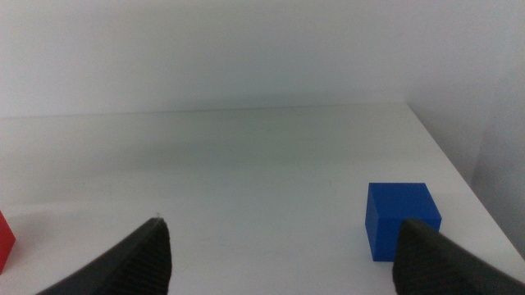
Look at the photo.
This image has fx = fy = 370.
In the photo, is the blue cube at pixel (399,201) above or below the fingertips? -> above
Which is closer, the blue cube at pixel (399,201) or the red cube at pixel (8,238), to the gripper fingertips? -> the blue cube
